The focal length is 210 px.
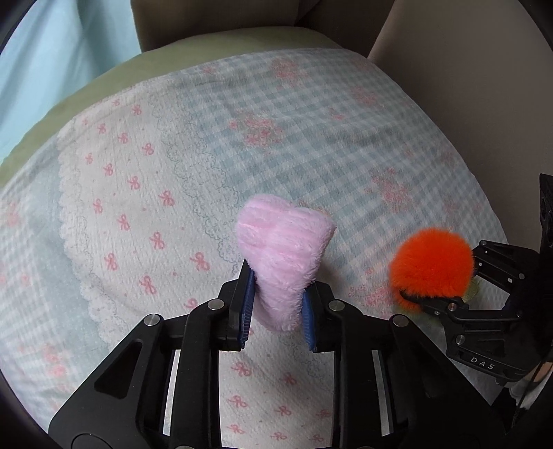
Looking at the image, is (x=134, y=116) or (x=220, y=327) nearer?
(x=220, y=327)

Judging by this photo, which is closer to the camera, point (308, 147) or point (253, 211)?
point (253, 211)

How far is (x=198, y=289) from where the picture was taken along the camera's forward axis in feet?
0.485

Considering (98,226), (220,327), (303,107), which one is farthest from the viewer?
(303,107)

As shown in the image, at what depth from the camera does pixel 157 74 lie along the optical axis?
0.211m

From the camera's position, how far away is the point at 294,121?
216 mm

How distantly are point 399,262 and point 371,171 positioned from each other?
105 millimetres

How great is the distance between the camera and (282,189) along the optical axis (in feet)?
0.613

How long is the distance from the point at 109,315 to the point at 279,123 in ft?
0.814

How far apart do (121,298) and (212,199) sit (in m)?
0.119

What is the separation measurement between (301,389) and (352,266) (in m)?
0.120

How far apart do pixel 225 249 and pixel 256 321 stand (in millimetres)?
61

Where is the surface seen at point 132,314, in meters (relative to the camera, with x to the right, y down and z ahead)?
(-0.117, 0.084, 0.129)

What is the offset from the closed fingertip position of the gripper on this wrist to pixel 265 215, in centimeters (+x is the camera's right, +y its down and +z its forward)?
(-0.5, -3.3, -3.1)

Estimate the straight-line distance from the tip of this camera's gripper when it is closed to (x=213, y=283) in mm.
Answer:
57

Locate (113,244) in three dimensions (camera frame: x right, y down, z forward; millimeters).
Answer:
(-141, 28, 143)

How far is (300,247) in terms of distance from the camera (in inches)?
3.43

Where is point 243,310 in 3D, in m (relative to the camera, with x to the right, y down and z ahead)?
(-0.014, 0.041, 0.080)

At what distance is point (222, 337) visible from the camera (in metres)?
0.066

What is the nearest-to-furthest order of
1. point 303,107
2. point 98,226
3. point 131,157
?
point 98,226, point 131,157, point 303,107

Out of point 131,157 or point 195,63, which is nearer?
point 131,157

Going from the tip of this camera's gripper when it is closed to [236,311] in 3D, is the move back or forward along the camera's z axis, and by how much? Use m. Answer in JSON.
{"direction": "back", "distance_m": 0.053}

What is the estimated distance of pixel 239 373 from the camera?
0.429 feet

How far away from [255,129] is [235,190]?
0.071 metres

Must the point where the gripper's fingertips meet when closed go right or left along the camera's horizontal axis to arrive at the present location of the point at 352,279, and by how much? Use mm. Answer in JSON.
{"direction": "right", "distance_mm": 67}

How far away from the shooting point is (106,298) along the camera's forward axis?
0.416 feet

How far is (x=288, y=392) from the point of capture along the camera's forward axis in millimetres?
130
